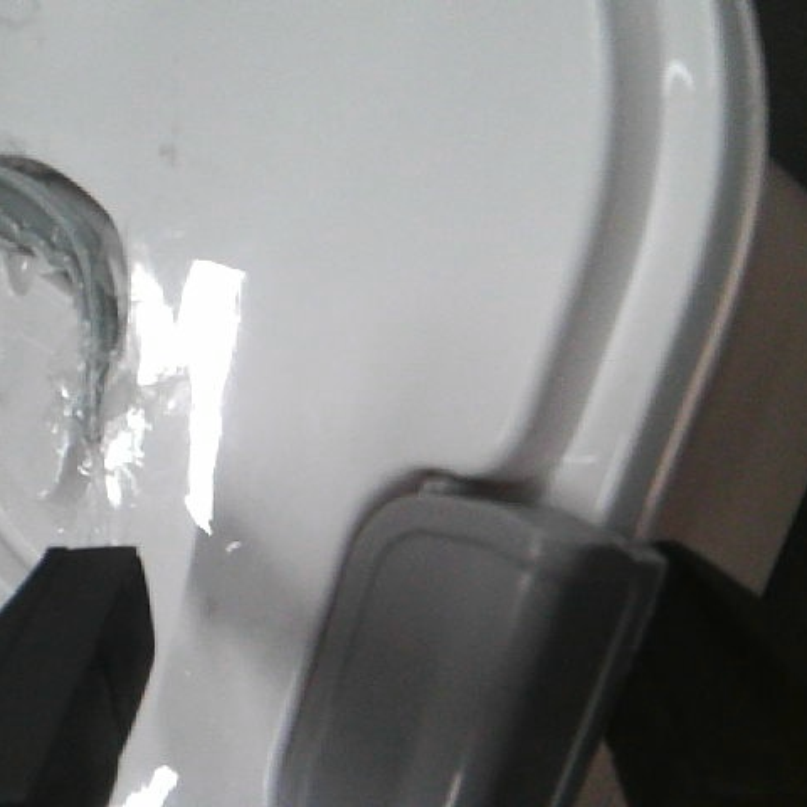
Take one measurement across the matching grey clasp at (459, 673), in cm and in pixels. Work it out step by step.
True size ≈ 3.5 cm
Edges: (322, 628), (604, 722)
Size in the image = √((604 − 322)² + (722 − 628)²) = 297 px
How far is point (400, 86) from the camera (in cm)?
10.6
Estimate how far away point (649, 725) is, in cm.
9.0
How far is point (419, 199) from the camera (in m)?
0.102
